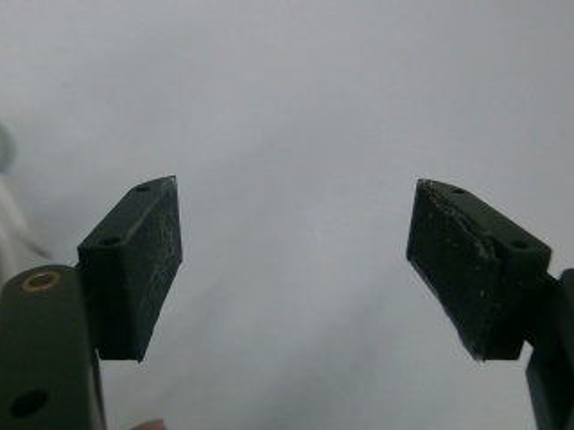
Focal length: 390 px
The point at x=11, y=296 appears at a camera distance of 6.5 centimetres.
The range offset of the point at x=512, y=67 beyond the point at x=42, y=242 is 8.9 centimetres.
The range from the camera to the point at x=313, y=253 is 18.7 centimetres.
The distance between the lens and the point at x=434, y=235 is 9.7 centimetres.
